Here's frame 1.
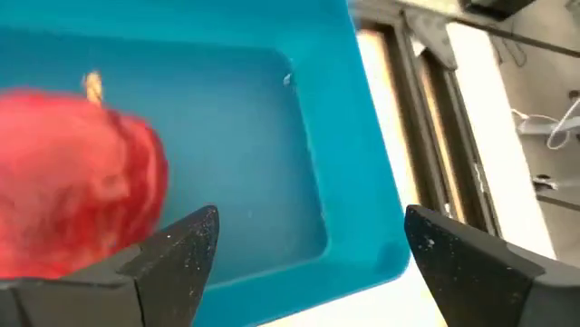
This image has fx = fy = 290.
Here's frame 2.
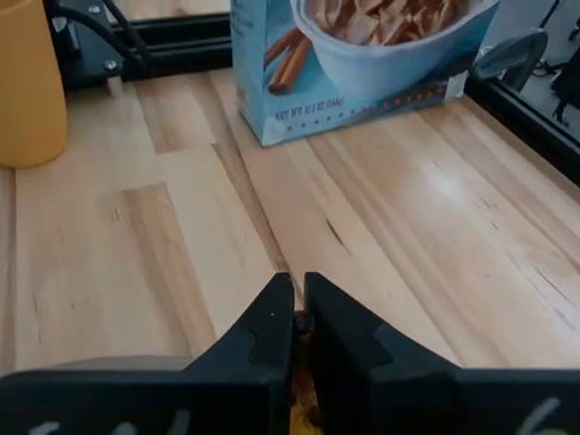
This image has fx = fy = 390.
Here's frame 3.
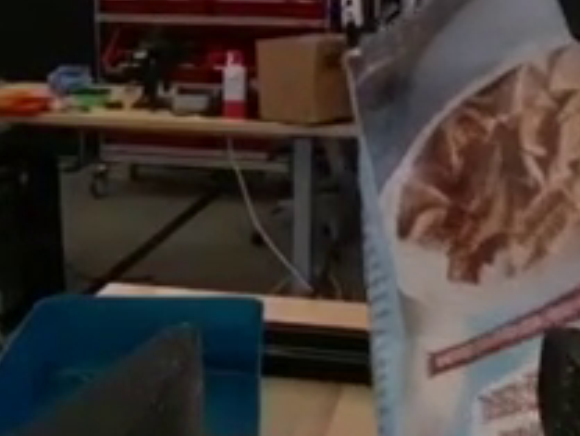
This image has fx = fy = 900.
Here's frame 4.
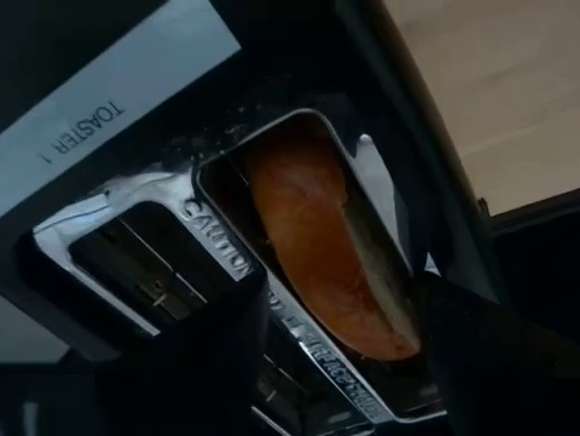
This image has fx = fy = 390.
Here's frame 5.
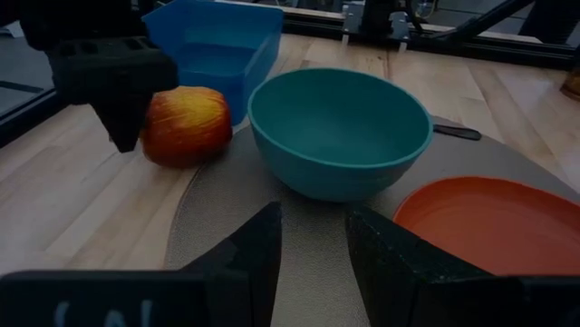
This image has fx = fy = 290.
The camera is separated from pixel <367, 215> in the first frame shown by 18.5 centimetres.
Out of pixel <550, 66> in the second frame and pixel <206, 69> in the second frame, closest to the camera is pixel <206, 69> in the second frame.
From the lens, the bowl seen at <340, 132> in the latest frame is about 30.4 centimetres away.
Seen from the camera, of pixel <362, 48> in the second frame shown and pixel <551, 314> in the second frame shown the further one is pixel <362, 48> in the second frame shown.
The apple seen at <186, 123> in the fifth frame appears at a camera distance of 24.4 centimetres.
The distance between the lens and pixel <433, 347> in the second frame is 20.7 centimetres.
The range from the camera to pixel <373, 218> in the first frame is 18.1 centimetres.
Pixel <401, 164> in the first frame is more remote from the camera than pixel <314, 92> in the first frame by 3.4 centimetres.
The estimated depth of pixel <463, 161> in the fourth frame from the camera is 26.7 centimetres.
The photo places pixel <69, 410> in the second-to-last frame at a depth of 3.6 centimetres.
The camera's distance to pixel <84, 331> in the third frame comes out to 74.7 centimetres.
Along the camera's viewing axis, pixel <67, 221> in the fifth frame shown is 22.8 centimetres out.
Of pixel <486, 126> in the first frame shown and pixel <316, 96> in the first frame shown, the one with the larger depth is pixel <486, 126> in the first frame shown.
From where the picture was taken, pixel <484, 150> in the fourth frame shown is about 26.1 centimetres away.
